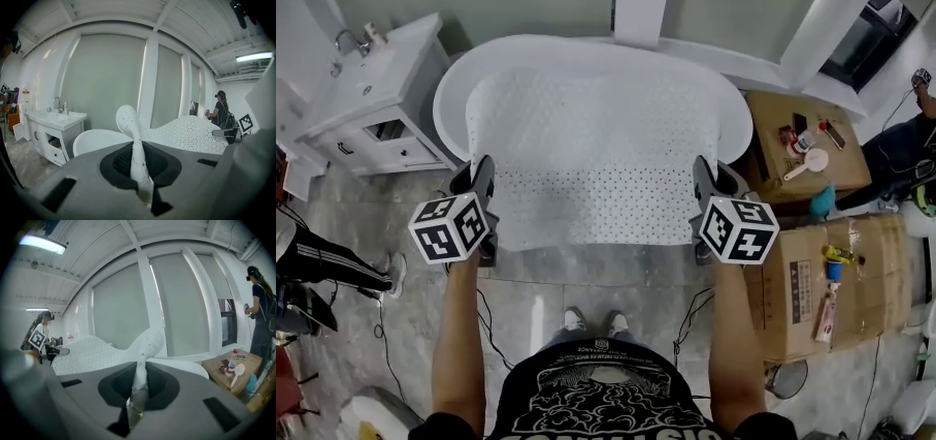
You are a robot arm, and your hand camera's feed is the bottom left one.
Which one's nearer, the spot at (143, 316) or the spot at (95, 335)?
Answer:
spot at (143, 316)
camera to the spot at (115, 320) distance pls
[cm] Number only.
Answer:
137
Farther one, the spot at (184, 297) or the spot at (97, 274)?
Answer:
spot at (97, 274)
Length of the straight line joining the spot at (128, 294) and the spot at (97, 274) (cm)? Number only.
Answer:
131
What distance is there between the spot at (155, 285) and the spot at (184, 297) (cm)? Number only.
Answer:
52
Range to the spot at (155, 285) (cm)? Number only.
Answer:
94
